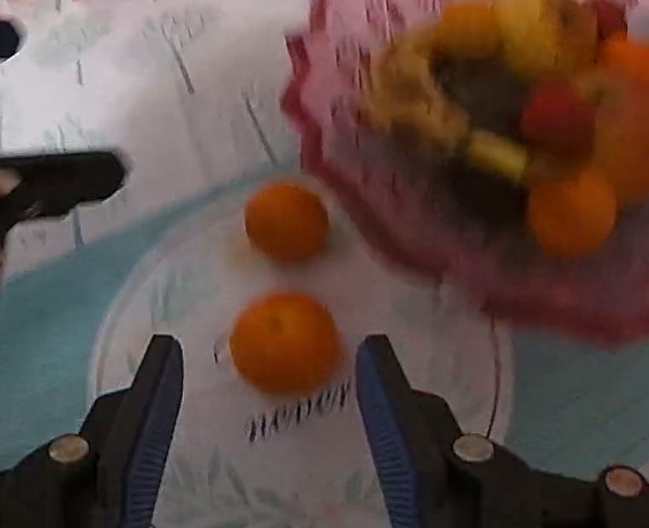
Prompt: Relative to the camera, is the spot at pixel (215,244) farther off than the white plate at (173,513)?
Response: yes

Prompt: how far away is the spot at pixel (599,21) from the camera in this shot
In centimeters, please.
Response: about 24.5 centimeters

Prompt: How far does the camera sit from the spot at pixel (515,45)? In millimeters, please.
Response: about 235 millimeters

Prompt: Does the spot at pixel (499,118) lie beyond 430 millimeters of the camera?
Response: no

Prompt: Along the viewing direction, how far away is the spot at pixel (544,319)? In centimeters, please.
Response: about 16.0 centimeters

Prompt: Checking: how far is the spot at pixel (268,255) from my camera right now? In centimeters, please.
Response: about 25.2 centimeters

